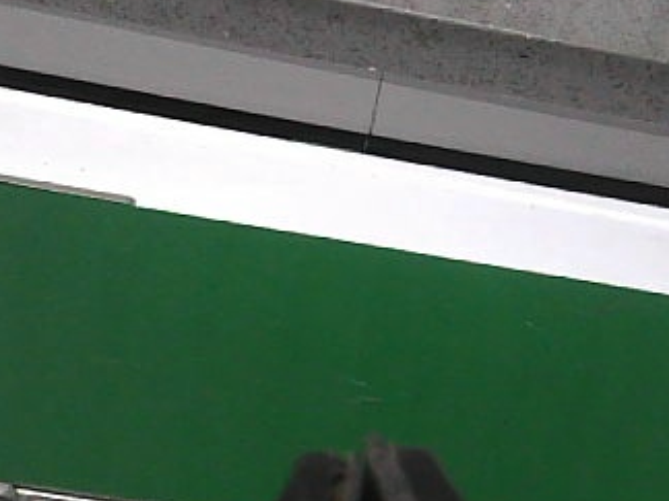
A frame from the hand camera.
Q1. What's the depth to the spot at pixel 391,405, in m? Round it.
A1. 0.37 m

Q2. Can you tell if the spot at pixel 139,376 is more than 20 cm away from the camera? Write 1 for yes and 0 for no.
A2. 1

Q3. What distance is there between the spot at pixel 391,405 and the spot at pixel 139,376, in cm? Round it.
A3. 9 cm

